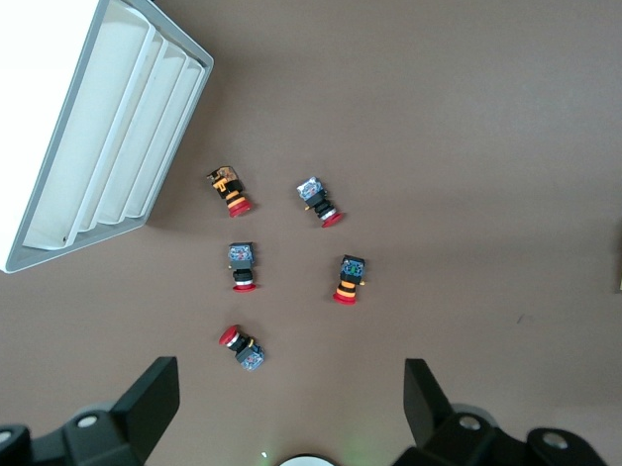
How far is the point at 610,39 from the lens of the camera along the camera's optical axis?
0.559 meters

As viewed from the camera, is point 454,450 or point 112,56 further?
point 112,56

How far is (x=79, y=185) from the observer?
1.298ft

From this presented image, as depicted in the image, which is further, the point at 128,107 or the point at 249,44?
the point at 249,44

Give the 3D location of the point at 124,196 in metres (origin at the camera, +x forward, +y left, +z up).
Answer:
(0.531, 0.258, 0.050)

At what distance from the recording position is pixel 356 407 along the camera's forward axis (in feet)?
2.243

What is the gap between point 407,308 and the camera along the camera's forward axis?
0.645 metres

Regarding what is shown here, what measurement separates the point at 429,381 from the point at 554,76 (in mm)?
619

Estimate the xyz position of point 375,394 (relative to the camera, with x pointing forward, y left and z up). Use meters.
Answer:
(0.678, -0.116, -0.288)

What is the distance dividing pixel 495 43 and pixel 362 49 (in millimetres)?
198

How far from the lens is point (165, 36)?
43.5 cm

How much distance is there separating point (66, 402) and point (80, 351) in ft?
0.355

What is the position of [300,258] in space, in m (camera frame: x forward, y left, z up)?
(0.635, 0.017, -0.043)

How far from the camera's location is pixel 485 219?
613 mm

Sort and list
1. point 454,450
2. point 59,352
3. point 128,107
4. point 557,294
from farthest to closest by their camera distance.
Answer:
point 59,352
point 557,294
point 128,107
point 454,450

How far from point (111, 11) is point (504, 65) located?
0.524m

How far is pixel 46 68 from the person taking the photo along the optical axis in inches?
12.58

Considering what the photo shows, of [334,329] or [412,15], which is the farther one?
[334,329]

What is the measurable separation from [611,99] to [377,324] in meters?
0.501

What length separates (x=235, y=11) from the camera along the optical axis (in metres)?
0.566

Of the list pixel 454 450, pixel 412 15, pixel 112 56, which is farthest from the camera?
pixel 412 15

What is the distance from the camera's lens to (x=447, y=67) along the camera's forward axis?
22.53 inches

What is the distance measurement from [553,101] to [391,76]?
250mm
